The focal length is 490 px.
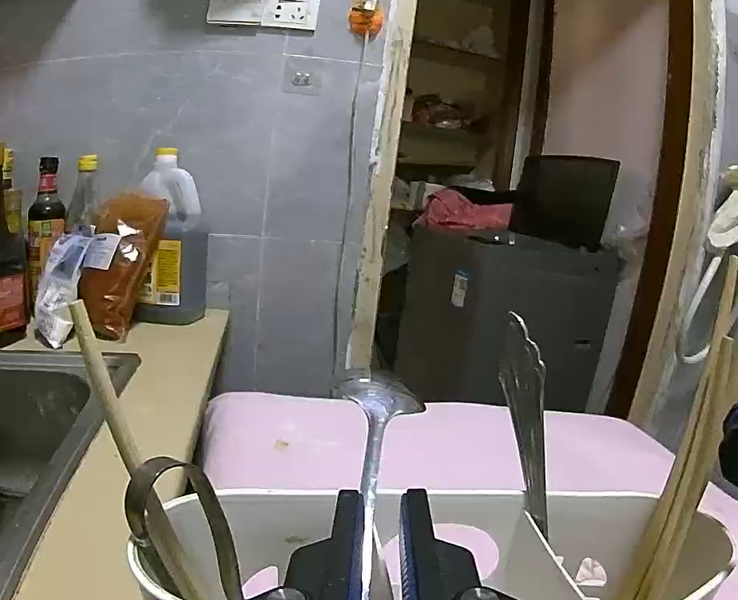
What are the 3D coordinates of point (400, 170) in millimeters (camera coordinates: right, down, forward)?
(132, -556, 2045)

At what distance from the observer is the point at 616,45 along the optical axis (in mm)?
1373

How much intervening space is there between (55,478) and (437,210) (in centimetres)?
175.0

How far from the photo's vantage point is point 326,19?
69.2 cm

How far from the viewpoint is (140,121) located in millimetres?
672

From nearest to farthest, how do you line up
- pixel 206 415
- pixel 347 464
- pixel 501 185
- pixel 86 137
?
pixel 347 464, pixel 206 415, pixel 86 137, pixel 501 185

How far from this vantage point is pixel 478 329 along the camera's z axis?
1.258m

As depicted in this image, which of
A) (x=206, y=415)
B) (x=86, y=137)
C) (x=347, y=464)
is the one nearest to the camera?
(x=347, y=464)

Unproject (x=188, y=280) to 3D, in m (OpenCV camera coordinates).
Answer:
(-0.254, -0.033, 0.665)

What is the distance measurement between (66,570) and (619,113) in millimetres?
1708

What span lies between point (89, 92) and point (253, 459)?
25.59 inches

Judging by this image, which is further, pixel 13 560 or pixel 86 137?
pixel 86 137

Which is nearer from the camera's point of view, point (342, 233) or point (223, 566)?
point (223, 566)

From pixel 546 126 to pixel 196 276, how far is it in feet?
5.507

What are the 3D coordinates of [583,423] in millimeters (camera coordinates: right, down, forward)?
(240, 132, 497)

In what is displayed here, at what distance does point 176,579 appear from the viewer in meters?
0.107

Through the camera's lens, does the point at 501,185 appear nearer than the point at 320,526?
No

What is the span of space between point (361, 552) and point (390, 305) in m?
1.743

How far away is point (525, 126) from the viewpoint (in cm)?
198.2

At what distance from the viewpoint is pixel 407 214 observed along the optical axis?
2.050m

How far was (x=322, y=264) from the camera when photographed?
2.593ft

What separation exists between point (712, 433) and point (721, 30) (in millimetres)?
1206

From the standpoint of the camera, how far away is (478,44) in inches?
77.37
